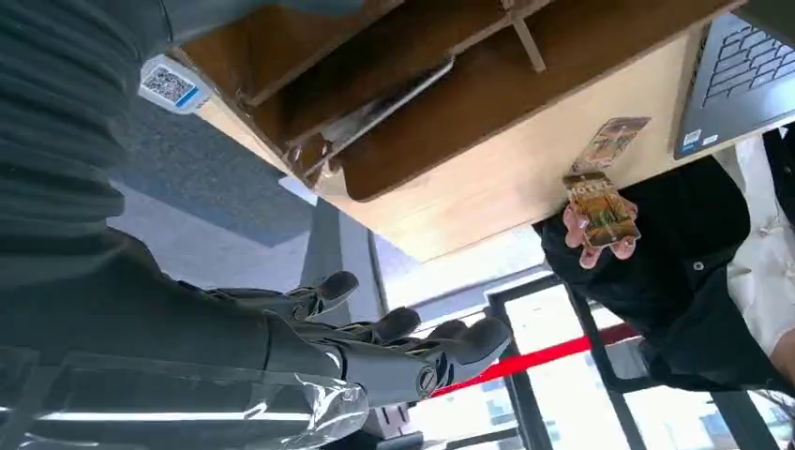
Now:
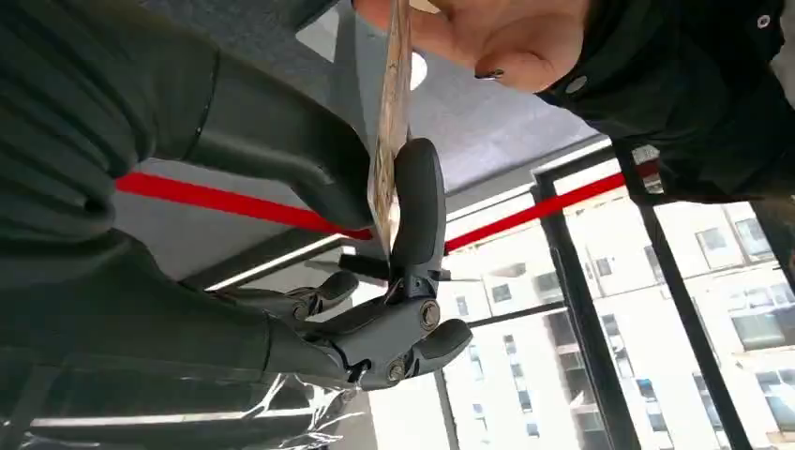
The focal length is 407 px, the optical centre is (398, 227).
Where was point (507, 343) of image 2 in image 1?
out of view
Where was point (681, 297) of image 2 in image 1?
[629, 427]
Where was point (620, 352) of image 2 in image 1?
out of view
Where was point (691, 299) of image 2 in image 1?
[639, 430]
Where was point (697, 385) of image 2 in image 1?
out of view
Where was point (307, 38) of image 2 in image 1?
[287, 184]
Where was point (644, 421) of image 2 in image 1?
out of view
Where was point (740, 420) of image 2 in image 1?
out of view
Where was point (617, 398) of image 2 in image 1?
out of view
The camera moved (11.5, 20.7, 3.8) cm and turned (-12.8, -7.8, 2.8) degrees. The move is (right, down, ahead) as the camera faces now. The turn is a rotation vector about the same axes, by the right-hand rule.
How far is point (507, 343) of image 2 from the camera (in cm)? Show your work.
In image 1: out of view, so can't triangulate
Depth by eye ≈ 354.0 cm
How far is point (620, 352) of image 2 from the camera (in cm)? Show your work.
In image 1: out of view, so can't triangulate
Depth by eye ≈ 299.1 cm
